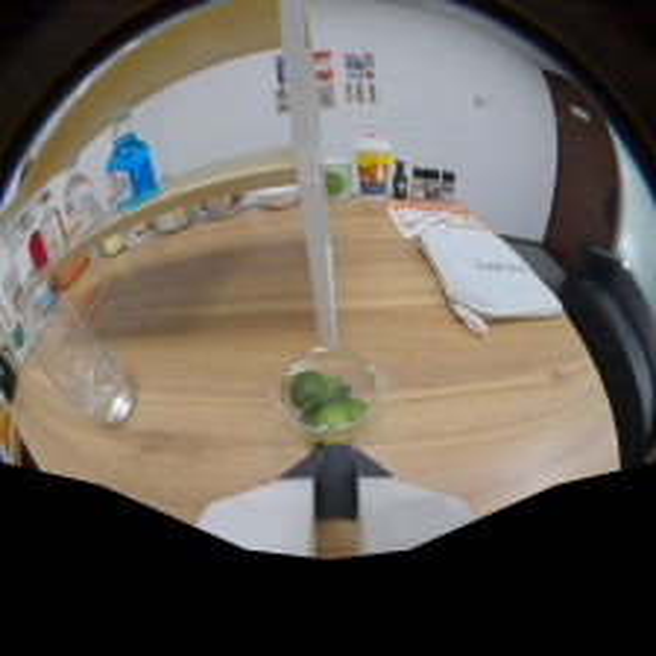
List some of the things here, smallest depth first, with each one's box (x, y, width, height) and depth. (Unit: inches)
1. white fabric pouch: [416, 228, 146, 106]; 10.4 in
2. spice jar: [425, 170, 14, 29]; 19.0 in
3. green lime: [325, 173, 21, 23]; 19.3 in
4. white bowl: [255, 184, 44, 24]; 19.4 in
5. spice jar: [439, 170, 18, 32]; 19.7 in
6. spice jar: [410, 167, 15, 35]; 19.8 in
7. small dark bottle: [392, 161, 15, 38]; 20.0 in

